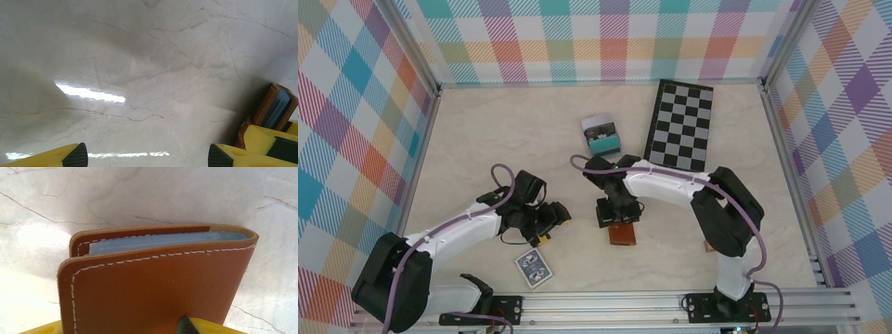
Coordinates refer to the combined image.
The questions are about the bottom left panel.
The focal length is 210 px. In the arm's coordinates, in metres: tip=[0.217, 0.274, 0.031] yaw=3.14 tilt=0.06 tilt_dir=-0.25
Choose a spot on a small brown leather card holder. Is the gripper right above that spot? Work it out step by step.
Small brown leather card holder: at (154, 292)
Where the gripper would land: (128, 329)
Gap right in the image: about 0.010 m
Gap up in the image: about 0.026 m
Image right, in the arm's axes = (cos(yaw), sin(yaw)) = (cos(3.14), sin(3.14)) = (-1.000, 0.002)
Image up, in the arm's axes = (-sin(yaw), cos(yaw)) = (-0.002, -1.000)
Move = gap right * image right + gap up * image up = 0.010 * (-1.000, 0.002) + 0.026 * (-0.002, -1.000) = (-0.010, -0.026) m
Target = tip + move = (0.217, 0.274) + (-0.010, -0.026) = (0.207, 0.248) m
Distance to move = sqrt((-0.010)^2 + (-0.026)^2) = 0.028 m
Lined up (within 0.02 m)? 0.028 >= 0.02, so no
